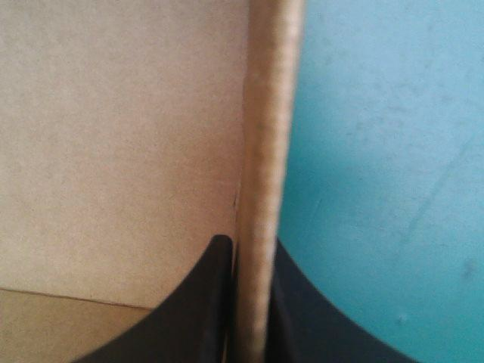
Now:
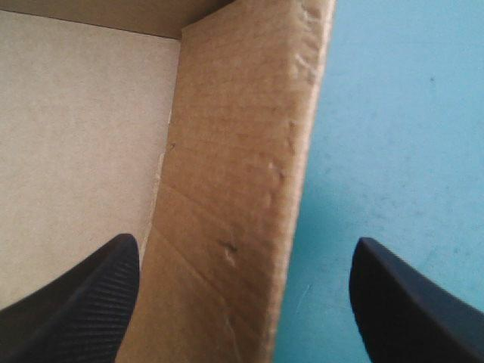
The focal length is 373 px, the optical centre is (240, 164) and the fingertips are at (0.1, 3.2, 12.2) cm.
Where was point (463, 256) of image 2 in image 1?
out of view
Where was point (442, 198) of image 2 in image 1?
[477, 74]
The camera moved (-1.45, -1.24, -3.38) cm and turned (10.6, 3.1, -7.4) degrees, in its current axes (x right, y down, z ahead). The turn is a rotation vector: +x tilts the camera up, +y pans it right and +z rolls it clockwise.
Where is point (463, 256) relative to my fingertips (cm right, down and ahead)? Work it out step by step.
Same point in image 1: out of view, so can't triangulate
Depth by eye ~ 18.9 cm
Right of the camera ~ 11.1 cm
Down from the camera ~ 4.6 cm
From the fingertips = (right, down, depth) - fingertips = (11.1, 4.6, 18.9) - (0.1, 3.2, 12.2) = (11.0, 1.4, 6.7) cm
Would closing now pinch that exact spot? no
